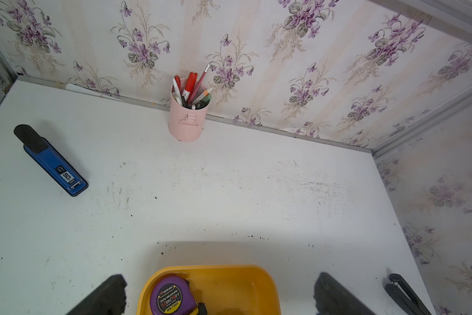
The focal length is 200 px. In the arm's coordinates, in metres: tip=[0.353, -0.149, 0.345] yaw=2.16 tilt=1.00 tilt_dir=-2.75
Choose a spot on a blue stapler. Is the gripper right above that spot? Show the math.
Blue stapler: pixel (51, 161)
Spot straight below the gripper: (170, 286)
Error right in the picture ≈ -0.244 m
Error up in the picture ≈ 0.194 m
Picture right, in the arm's axes = (cos(yaw), sin(yaw)) = (cos(2.16), sin(2.16)) = (-0.556, 0.831)
Picture up, in the arm's axes = (-sin(yaw), cos(yaw)) = (-0.831, -0.556)
Move = error right * picture right + error up * picture up = -0.244 * (-0.556, 0.831) + 0.194 * (-0.831, -0.556) = (-0.026, -0.311) m
New position = tip + move = (0.353, -0.149) + (-0.026, -0.311) = (0.327, -0.460) m
Distance to move = sqrt((-0.026)^2 + (-0.311)^2) = 0.312 m
Lined up (within 0.02 m)? 0.312 >= 0.02, so no
